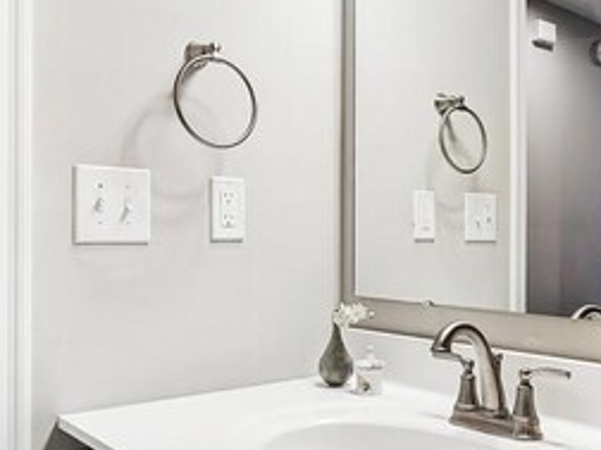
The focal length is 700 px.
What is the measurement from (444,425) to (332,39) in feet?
2.68

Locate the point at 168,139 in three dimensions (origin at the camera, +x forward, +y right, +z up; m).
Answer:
(1.23, -0.22, 0.14)

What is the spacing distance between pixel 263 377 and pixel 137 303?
0.29 m

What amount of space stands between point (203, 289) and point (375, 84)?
0.52 meters

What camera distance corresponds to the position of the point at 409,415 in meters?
1.09

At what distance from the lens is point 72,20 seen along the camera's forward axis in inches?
45.2

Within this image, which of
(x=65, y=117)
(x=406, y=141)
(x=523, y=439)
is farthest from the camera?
(x=406, y=141)

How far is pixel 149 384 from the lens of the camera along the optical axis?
1.19 m

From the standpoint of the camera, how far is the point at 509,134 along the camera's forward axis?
1170mm

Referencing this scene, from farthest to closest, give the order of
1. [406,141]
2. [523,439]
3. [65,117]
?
[406,141] → [65,117] → [523,439]

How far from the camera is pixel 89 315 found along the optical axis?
1143 mm

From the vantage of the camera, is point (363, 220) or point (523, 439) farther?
point (363, 220)

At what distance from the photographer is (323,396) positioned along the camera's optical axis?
1.22m

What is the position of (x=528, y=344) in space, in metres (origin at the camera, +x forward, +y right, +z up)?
(1.11, 0.38, -0.20)

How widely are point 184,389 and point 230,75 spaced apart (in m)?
0.56

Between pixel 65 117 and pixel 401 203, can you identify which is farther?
pixel 401 203

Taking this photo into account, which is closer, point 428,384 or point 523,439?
point 523,439

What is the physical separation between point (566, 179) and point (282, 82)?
1.90ft

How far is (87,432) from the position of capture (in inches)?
40.6

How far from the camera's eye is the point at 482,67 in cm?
122

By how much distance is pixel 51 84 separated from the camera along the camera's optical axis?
1125 mm

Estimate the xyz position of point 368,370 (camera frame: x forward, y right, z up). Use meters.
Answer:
(1.22, 0.12, -0.26)

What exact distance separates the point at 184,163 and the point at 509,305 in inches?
23.9
